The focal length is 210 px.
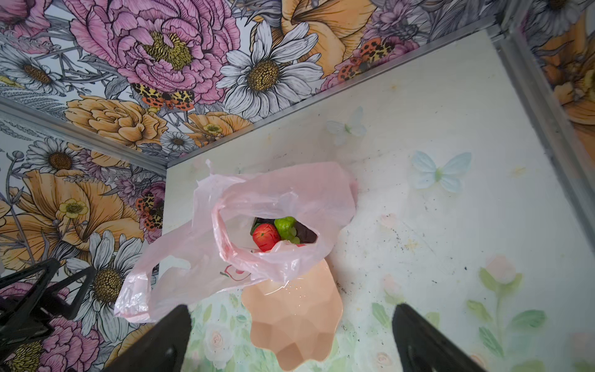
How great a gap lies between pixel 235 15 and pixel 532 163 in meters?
0.641

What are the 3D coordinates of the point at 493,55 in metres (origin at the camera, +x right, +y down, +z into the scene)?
(0.437, -0.288, 0.452)

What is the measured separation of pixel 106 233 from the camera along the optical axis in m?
0.720

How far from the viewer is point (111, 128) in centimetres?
70.9

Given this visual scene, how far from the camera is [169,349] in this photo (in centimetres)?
7.9

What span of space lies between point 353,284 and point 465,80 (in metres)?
0.497

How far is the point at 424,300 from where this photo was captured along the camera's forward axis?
0.415 metres

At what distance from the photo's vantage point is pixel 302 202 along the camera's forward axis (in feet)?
0.796

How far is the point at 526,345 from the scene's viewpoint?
13.50 inches

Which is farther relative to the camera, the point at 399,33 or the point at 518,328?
the point at 399,33

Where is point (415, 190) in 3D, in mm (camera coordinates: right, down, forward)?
(276, -13, 463)

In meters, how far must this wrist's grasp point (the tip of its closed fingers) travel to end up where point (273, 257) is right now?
0.142

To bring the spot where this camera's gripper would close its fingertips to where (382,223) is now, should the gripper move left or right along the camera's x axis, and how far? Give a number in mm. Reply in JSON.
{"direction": "right", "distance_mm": 210}

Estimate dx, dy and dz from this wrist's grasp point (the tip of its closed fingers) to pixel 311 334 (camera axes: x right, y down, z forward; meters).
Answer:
(0.046, 0.237, 0.375)

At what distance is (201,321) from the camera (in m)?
0.645

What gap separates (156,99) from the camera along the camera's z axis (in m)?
0.613

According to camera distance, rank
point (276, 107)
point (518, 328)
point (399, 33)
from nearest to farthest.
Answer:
point (518, 328)
point (399, 33)
point (276, 107)

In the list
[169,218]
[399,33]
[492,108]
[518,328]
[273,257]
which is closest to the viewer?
[273,257]

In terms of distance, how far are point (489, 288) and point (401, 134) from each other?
1.101ft

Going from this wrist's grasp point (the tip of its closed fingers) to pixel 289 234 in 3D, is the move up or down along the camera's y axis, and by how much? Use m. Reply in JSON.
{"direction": "down", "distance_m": 0.037}

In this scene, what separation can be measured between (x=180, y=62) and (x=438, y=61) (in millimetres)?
630

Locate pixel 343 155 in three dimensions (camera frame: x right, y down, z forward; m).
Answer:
(0.139, -0.104, 0.557)

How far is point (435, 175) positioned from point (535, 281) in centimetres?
22.7

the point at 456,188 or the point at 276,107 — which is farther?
the point at 276,107

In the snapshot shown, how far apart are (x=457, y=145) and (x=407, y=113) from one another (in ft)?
0.421

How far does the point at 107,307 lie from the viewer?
2.233 ft
